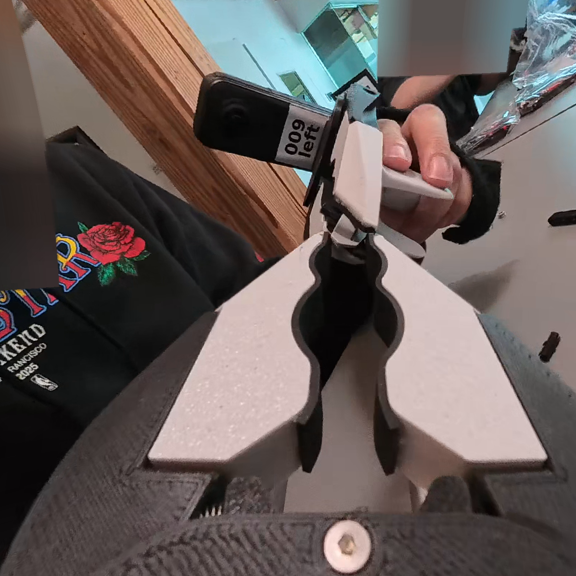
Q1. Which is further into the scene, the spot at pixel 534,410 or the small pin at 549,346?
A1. The small pin at 549,346 is the farther one.

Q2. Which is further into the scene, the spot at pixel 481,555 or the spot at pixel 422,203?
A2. The spot at pixel 422,203 is the farther one.

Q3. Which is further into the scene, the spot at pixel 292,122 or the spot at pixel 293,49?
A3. The spot at pixel 293,49 is the farther one.

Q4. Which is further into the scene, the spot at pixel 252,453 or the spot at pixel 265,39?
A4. The spot at pixel 265,39 is the farther one.

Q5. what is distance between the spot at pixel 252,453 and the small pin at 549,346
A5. The distance is about 17.7 centimetres.

